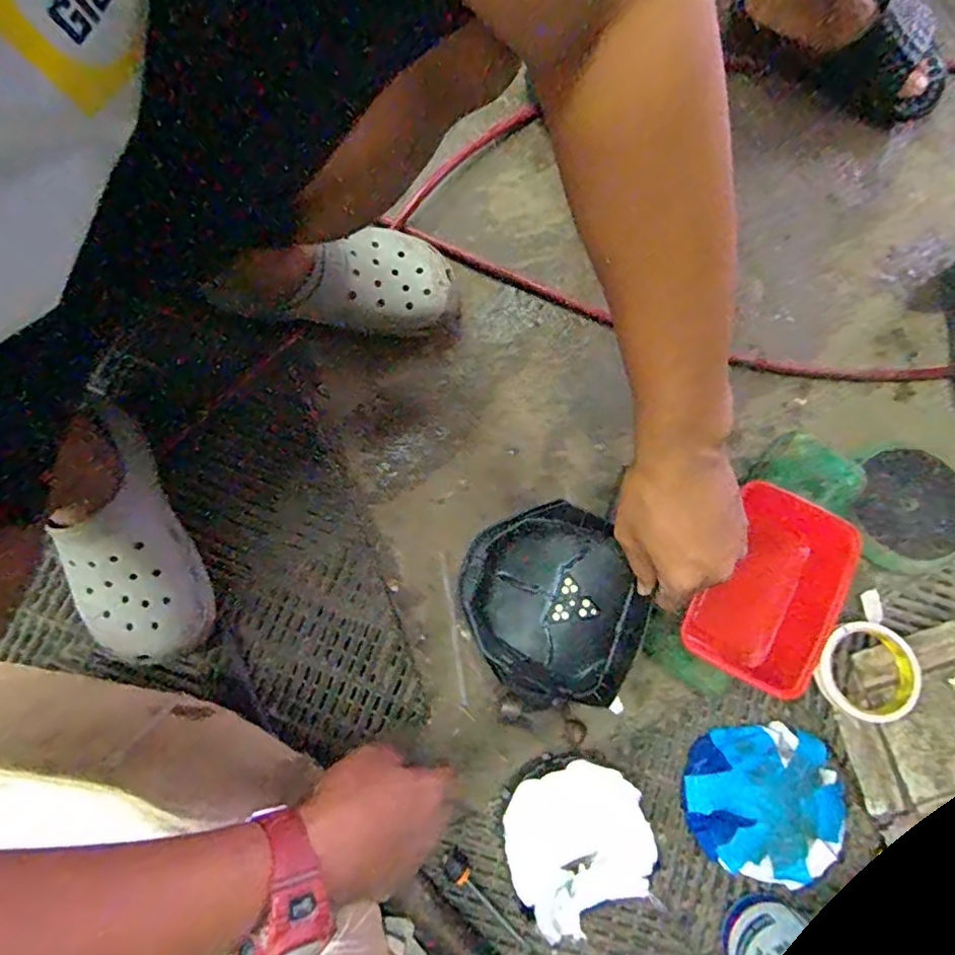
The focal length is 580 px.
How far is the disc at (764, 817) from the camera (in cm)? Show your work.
Edges: (770, 721), (770, 885)
True span across the line of sight ≈ 15.9 cm
Span in the image = 885 − 721 = 164 px
Depth = focal length × true span / span in the image = 580 × 15.9 / 164 = 56.2 cm
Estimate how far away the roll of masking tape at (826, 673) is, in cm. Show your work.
Edges: (813, 673), (922, 673)
True span across the line of sight ≈ 10.9 cm
Span in the image = 922 − 813 = 109 px
Depth = focal length × true span / span in the image = 580 × 10.9 / 109 = 58.0 cm
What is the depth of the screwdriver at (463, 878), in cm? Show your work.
Edges: (453, 846), (524, 948)
True span across the line of sight ≈ 11.7 cm
Span in the image = √((524 − 453)² + (948 − 846)²) = 124 px
Depth = focal length × true span / span in the image = 580 × 11.7 / 124 = 54.7 cm
